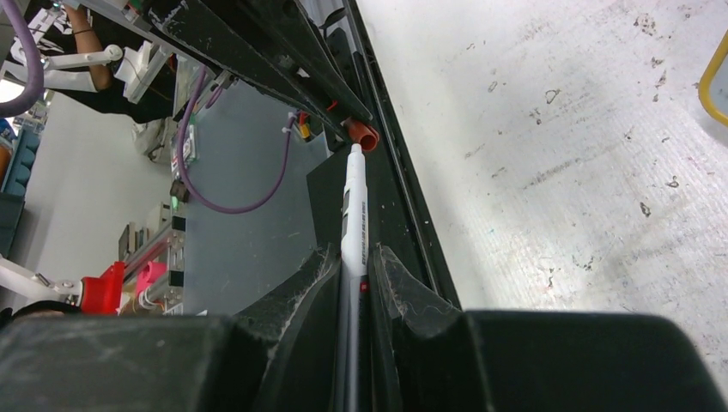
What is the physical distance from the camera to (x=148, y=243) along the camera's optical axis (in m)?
0.858

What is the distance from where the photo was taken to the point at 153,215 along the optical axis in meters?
2.507

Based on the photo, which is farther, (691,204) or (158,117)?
(158,117)

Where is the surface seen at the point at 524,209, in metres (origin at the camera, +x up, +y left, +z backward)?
(-0.004, -0.137, -0.312)

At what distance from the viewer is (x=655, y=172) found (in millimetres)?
257

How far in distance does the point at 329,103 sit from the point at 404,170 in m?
0.205

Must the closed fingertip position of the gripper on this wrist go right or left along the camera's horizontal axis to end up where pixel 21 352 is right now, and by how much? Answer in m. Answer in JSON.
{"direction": "left", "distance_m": 0.025}

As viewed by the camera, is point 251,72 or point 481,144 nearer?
point 251,72

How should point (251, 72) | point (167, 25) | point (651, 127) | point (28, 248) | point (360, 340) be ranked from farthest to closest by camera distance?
point (28, 248)
point (651, 127)
point (251, 72)
point (167, 25)
point (360, 340)

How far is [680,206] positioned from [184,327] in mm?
310

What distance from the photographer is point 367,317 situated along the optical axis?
112mm

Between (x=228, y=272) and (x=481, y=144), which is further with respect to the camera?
(x=228, y=272)

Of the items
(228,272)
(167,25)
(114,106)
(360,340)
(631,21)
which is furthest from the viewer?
(114,106)

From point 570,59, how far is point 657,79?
0.225ft

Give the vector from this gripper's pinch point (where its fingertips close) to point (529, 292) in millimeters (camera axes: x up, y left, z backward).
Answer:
(-50, -136, -144)

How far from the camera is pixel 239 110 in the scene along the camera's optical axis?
731 millimetres

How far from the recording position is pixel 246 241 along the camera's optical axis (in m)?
0.596

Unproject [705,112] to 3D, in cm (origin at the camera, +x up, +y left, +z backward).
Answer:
(6.3, -23.1, -24.7)

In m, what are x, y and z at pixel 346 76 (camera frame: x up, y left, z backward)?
(0.174, 0.020, -0.505)

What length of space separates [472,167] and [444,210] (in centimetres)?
4.9

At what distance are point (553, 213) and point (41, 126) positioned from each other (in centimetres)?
310.5

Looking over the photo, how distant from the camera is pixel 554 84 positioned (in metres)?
0.321

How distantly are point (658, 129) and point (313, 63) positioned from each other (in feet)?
0.806

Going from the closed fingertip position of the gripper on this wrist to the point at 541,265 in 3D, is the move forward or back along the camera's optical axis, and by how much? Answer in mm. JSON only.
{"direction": "forward", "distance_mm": 143}

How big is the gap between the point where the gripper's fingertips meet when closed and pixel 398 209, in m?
0.258

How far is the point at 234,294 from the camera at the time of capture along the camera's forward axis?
1.899ft

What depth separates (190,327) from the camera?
0.105 ft
